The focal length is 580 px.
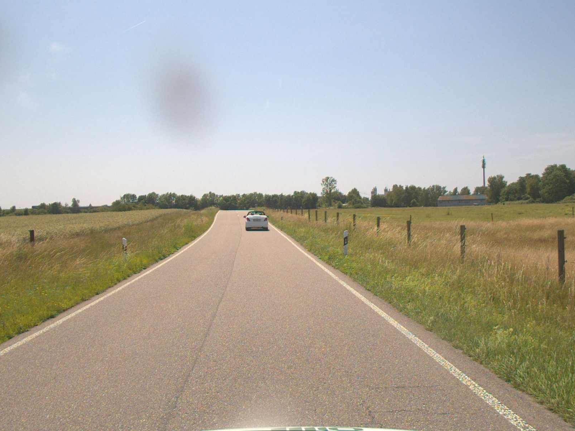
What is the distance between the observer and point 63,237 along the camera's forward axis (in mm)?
27837

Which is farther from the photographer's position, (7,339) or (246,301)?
(246,301)

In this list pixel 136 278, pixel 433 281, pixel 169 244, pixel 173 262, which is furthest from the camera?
pixel 169 244

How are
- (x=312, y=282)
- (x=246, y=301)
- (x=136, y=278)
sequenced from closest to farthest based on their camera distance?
(x=246, y=301)
(x=312, y=282)
(x=136, y=278)

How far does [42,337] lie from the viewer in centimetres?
811

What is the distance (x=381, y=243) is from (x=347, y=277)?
6882 millimetres

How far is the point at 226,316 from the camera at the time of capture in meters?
8.81

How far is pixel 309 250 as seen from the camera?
955 inches

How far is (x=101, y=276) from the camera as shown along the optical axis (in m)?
14.1

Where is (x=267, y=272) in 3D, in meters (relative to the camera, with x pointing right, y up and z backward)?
(-0.52, -1.45, -15.58)

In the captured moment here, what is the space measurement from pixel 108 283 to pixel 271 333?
759 cm

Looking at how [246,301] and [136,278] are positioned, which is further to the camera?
[136,278]

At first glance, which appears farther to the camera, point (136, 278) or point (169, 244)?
point (169, 244)

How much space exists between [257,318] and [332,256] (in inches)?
394

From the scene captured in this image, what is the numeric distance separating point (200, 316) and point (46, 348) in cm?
233

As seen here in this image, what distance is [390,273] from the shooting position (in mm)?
12408

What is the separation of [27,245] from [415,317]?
23.0 meters

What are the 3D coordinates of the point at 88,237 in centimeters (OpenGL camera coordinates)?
(-1101, -118, -3218)

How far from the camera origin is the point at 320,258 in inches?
801

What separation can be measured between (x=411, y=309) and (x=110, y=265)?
34.2ft

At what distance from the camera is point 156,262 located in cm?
2049

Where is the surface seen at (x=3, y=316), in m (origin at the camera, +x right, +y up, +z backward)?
(-4.37, -1.48, -8.91)

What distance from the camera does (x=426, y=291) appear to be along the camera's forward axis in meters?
10.6
